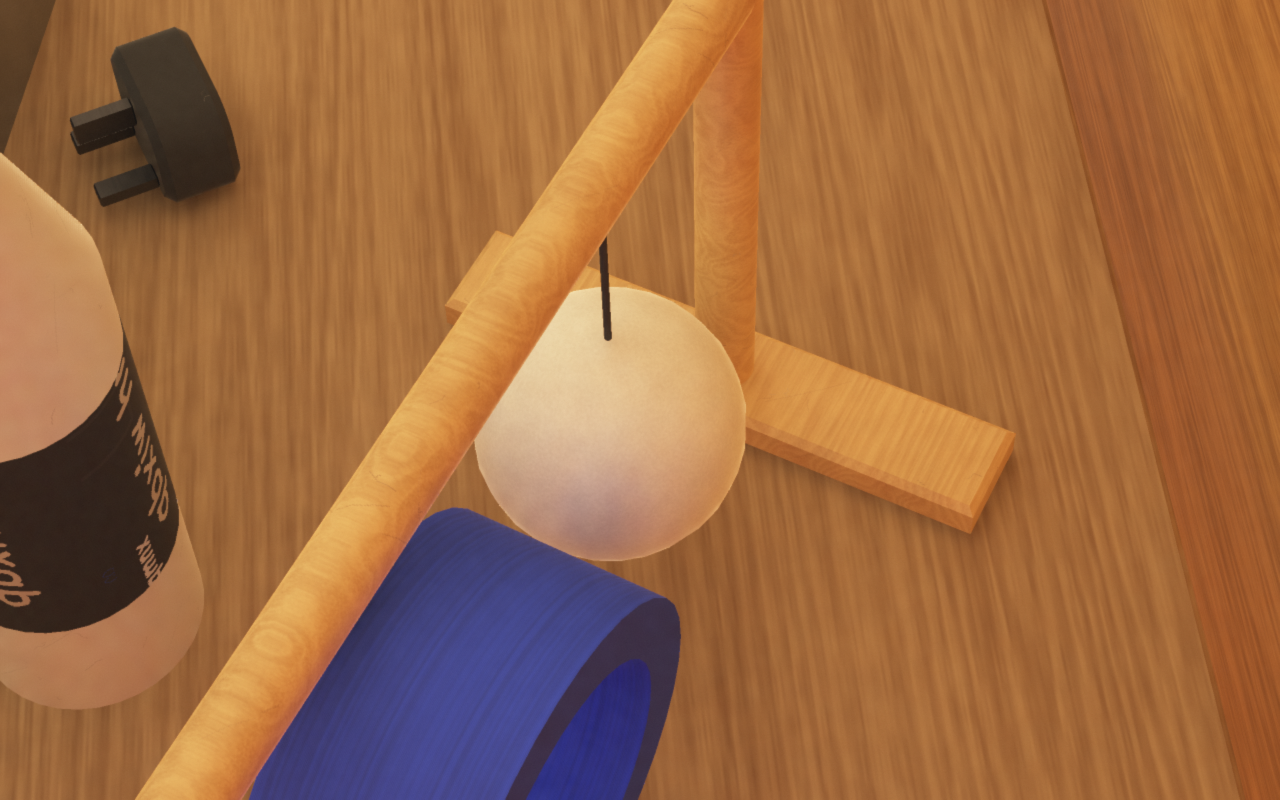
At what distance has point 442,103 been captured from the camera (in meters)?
0.779

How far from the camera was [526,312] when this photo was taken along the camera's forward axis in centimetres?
52.5

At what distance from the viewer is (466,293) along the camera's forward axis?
28.45 inches

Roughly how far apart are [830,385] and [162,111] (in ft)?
0.674

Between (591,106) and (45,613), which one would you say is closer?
(45,613)

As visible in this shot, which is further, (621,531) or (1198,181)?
(1198,181)

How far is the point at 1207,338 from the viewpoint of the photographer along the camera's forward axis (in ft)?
2.533

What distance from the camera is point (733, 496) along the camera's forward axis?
69.7cm

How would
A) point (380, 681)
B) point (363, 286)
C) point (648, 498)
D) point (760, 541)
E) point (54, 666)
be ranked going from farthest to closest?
point (363, 286), point (760, 541), point (54, 666), point (648, 498), point (380, 681)

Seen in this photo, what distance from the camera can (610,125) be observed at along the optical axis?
550 millimetres

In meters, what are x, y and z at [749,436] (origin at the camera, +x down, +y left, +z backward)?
(0.010, -0.030, -0.700)

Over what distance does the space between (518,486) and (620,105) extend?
0.334ft

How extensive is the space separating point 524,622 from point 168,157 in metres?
0.277

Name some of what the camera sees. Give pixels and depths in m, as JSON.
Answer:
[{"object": "charger", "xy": [162, 121], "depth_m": 0.731}]

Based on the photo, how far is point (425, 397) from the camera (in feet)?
1.676

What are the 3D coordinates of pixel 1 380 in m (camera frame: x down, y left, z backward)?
(-0.004, 0.136, -0.549)

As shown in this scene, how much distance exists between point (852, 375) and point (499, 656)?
0.229 m

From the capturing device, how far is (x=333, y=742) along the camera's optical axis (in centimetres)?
49.5
